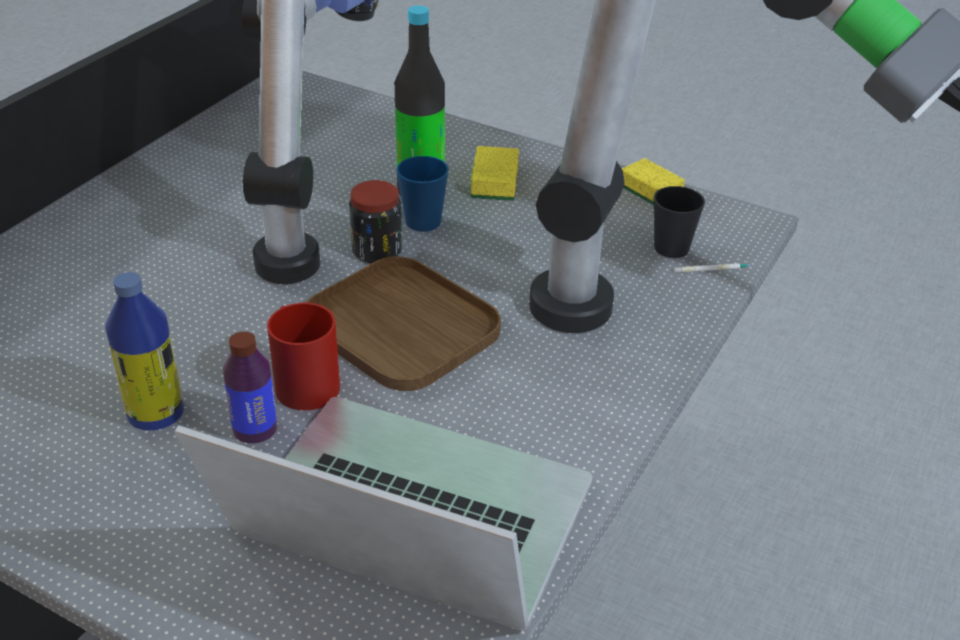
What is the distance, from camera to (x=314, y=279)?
5.242ft

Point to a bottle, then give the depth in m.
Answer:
(249, 390), 1.286 m

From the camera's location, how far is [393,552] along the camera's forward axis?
43.05 inches

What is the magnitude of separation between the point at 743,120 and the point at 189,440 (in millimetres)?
3147

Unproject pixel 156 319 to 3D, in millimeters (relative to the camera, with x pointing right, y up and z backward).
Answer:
(-370, 1, -1279)

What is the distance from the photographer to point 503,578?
1.039m

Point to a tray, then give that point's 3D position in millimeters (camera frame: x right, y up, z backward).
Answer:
(407, 322), at (-98, -3, -1521)

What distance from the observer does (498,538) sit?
96.8 centimetres

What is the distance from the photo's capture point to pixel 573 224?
1.413 m

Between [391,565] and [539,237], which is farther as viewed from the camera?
[539,237]

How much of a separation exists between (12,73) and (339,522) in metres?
3.494

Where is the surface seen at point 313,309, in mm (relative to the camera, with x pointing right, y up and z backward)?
(-206, 13, -1384)

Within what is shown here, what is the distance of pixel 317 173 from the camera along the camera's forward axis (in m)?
1.824

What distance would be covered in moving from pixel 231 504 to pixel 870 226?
104.85 inches

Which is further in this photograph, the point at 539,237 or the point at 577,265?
the point at 539,237

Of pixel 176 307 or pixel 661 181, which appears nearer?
pixel 176 307

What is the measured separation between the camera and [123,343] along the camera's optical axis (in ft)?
4.159

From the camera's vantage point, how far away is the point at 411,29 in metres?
1.614

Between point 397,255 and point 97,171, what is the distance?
542 millimetres
